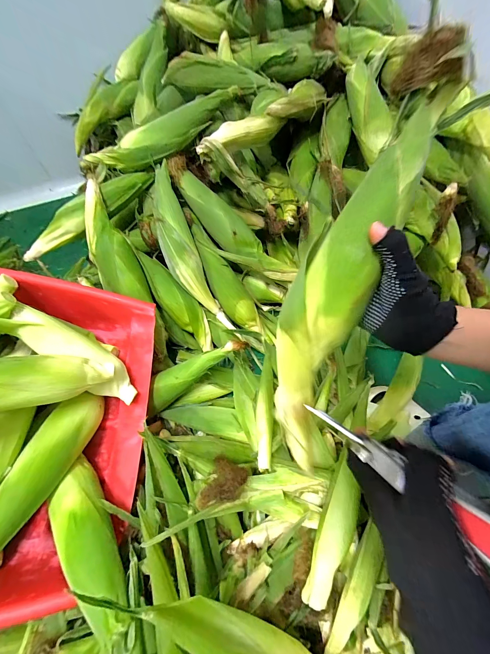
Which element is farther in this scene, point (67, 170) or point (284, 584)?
point (67, 170)

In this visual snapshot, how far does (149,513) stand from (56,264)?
2.423 ft

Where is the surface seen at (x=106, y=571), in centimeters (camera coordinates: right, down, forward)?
(-14.9, 26.2, 29.5)

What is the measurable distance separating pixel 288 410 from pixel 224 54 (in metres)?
0.818

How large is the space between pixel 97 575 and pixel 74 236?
524 millimetres

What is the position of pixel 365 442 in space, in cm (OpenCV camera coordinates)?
(10.1, 9.7, 23.1)

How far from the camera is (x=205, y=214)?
547 mm

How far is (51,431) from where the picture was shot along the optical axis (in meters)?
0.377

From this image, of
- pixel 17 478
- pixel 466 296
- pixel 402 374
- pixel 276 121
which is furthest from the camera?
pixel 466 296

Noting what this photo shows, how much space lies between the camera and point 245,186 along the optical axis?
534mm

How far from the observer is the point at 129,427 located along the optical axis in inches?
17.18

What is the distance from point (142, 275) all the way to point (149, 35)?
0.648 meters

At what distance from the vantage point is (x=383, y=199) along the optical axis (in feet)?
0.814

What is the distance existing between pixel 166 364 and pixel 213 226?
0.956 feet

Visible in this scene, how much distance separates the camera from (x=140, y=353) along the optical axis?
0.483 metres

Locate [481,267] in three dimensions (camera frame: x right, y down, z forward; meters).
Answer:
(0.517, -0.131, 0.599)

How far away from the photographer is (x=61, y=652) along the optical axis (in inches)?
10.75

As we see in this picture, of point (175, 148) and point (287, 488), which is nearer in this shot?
point (287, 488)

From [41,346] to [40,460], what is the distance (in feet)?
0.515

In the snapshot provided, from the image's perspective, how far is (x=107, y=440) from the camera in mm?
436

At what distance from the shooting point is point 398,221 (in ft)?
0.823

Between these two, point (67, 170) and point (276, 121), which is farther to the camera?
point (67, 170)

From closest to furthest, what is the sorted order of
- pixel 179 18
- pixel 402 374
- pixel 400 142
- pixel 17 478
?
pixel 400 142
pixel 17 478
pixel 402 374
pixel 179 18
